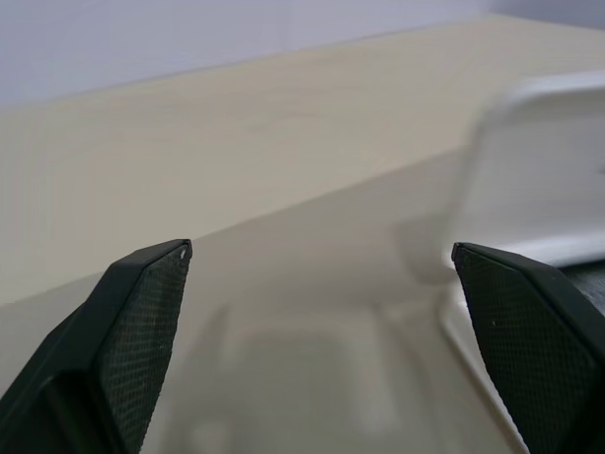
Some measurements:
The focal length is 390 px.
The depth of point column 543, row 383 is 0.068 m.
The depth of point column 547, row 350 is 0.067 m.
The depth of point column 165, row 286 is 0.085 m.
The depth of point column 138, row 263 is 0.076 m.
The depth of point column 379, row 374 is 0.169 m.
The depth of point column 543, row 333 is 0.069 m.
